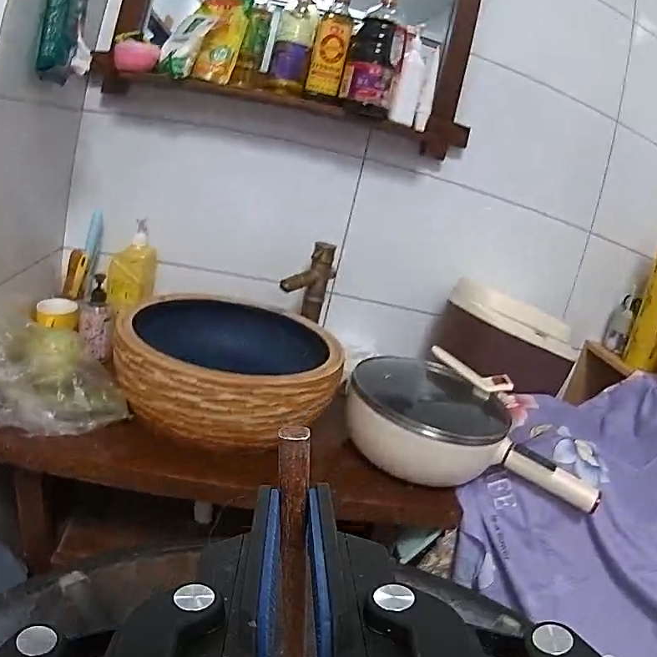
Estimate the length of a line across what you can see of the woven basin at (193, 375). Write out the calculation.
Actual span ≈ 34.1 cm
Opposite edges: (113, 347), (330, 400)
Span in pixels = sqrt((330 - 113)^2 + (400 - 347)^2) = 223 px
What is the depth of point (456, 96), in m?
0.915
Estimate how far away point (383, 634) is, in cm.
7.7
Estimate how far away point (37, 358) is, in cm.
72.9
